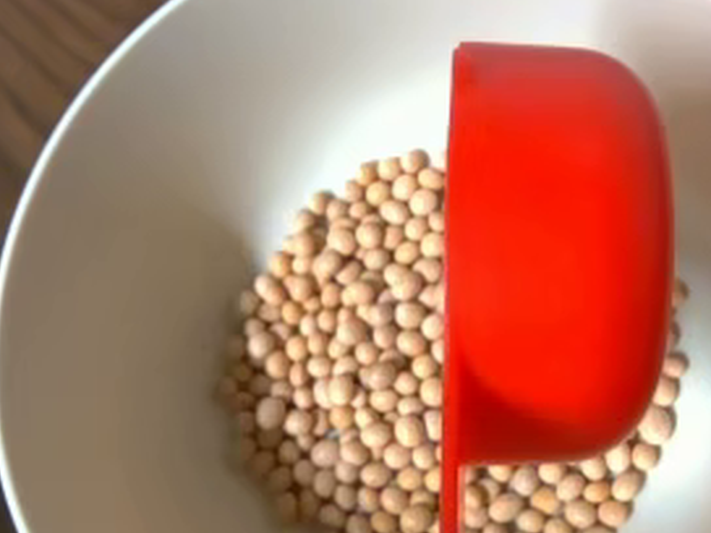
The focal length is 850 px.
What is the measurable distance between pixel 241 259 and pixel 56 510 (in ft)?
0.272

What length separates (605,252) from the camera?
9.4cm

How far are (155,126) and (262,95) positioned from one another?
0.026m

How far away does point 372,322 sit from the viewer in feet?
0.712

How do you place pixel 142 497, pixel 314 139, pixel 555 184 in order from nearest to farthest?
pixel 555 184
pixel 142 497
pixel 314 139

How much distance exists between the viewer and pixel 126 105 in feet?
0.636

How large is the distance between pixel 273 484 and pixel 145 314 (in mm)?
53

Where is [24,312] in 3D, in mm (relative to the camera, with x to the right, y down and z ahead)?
(-69, 10, 186)

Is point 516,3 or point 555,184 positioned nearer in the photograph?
point 555,184

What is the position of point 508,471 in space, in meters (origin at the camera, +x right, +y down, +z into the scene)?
(0.037, 0.049, 0.198)

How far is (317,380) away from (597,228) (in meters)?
0.134

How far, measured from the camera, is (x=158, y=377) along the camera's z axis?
21.4 cm

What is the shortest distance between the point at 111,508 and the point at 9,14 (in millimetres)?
231

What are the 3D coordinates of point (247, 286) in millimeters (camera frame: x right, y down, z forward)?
(-28, 6, 233)

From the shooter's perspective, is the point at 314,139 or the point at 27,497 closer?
the point at 27,497

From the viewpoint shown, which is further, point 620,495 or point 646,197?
point 620,495

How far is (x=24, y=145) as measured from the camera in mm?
325

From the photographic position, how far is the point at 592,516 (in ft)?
0.624

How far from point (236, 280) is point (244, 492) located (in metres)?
0.056

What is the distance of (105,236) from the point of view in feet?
0.658

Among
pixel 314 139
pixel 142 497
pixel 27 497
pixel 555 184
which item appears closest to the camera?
pixel 555 184

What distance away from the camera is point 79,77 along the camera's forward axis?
1.072ft

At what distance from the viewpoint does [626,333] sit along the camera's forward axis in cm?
9.5
